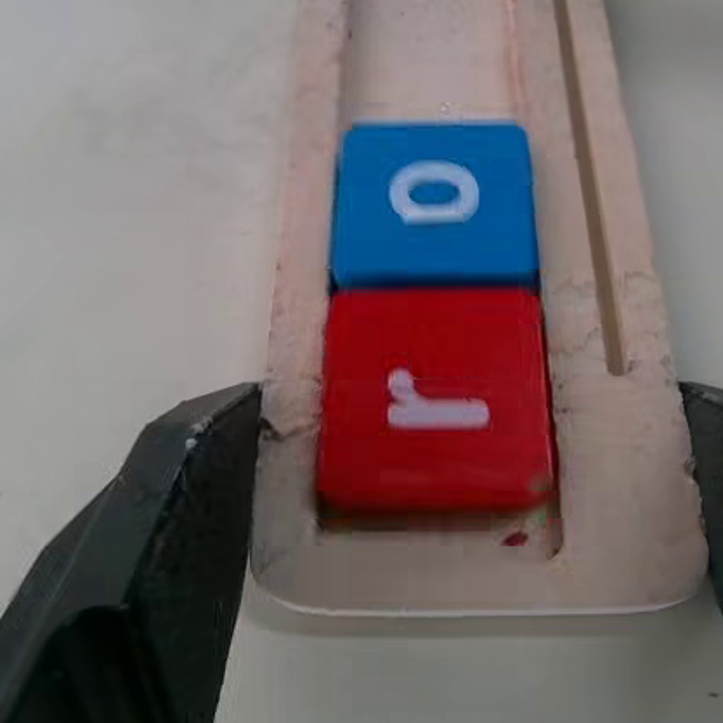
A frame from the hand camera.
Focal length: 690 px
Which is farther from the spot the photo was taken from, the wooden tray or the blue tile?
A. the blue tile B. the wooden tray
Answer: B
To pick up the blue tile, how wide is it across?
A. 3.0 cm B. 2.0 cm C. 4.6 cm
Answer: A
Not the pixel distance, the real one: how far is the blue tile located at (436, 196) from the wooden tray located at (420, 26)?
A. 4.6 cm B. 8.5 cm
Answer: A
